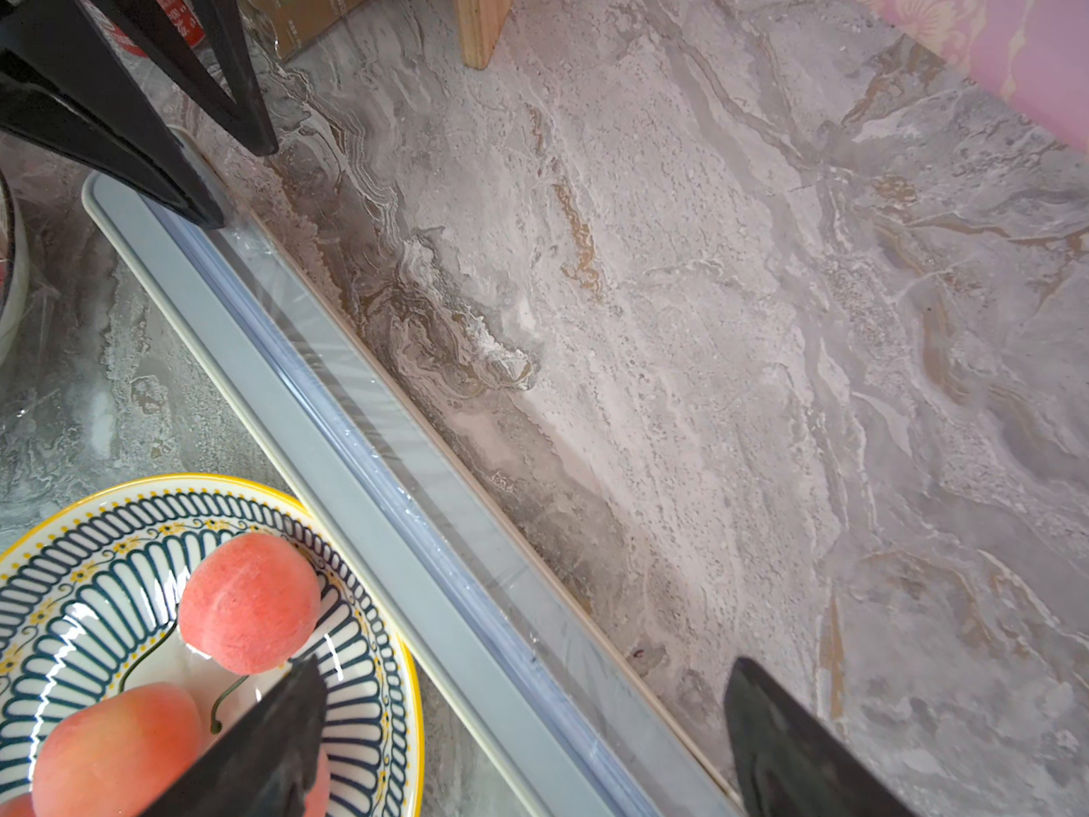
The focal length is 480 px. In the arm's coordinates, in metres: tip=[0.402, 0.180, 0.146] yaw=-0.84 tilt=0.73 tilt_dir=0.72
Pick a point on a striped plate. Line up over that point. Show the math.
Striped plate: at (53, 634)
Going straight down, the gripper lands at: (517, 634)
Error right in the image ≈ -0.206 m
Error up in the image ≈ -0.010 m
Image right, in the arm's axes = (cos(yaw), sin(yaw)) = (cos(-0.84), sin(-0.84)) = (0.667, -0.745)
Image up, in the arm's axes = (-sin(yaw), cos(yaw)) = (0.745, 0.667)
Move = error right × image right + error up × image up = -0.206 × (0.667, -0.745) + (-0.010) × (0.745, 0.667) = (-0.145, 0.147) m
Goal = tip + move = (0.402, 0.180) + (-0.145, 0.147) = (0.257, 0.327) m
Distance to move = √((-0.145)² + 0.147²) = 0.206 m
Lined up before the move (within 0.02 m)? 0.206 ≥ 0.02, so no
